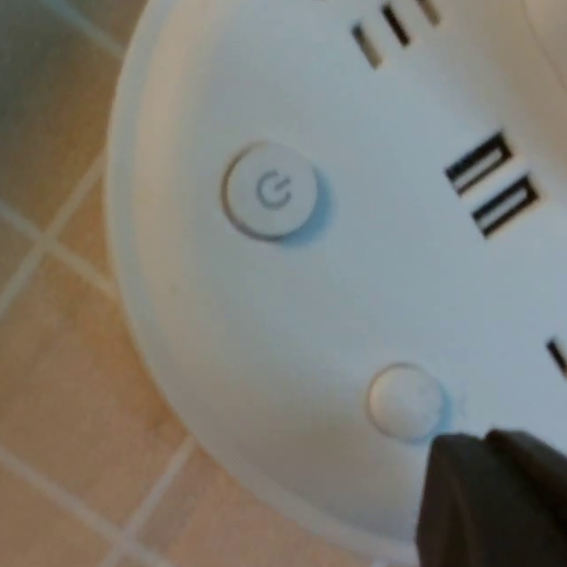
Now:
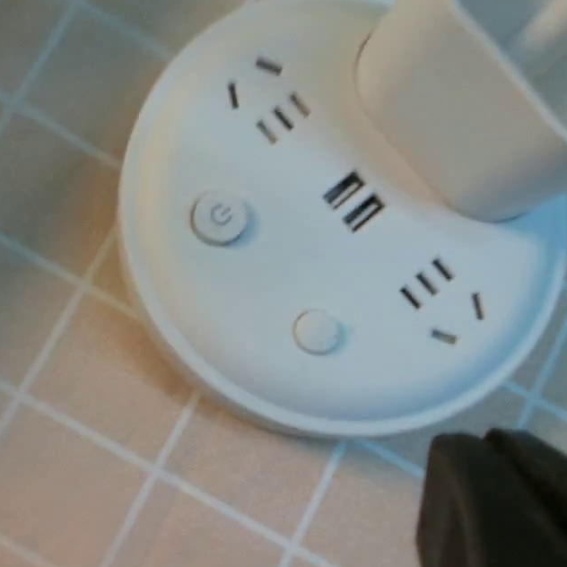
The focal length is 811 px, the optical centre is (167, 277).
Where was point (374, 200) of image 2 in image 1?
[525, 185]
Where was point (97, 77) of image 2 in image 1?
out of view
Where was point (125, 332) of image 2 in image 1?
[99, 326]
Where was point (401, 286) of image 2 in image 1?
[549, 338]
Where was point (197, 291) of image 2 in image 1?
[219, 308]
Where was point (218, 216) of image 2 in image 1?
[269, 192]
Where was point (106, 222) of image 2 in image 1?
[89, 152]
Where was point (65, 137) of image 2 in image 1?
[38, 5]
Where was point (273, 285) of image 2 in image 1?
[342, 313]
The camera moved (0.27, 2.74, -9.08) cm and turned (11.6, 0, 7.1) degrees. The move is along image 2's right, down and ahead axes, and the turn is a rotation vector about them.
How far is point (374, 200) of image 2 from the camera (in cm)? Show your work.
Match in image 1: (525, 185)
Lens distortion: small
With the camera's turn undone = (525, 185) rotated by (-11.6, 0, -7.1) degrees = (518, 306)
Disparity in x = 518 − 374 = 144 px
Pixels from centre = 518 − 167 = 351 px
Depth = (focal length × move right − pixels from centre × move ahead) ÷ disparity = (811 × 0.27 − 351 × (-9.08)) ÷ 144 = (218.97 − (-3187.08)) ÷ 144 = 3406.05 ÷ 144 = 23.7 cm
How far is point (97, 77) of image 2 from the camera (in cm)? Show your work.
Match in image 1: out of view, so can't triangulate
Depth by eye ≈ 25.8 cm
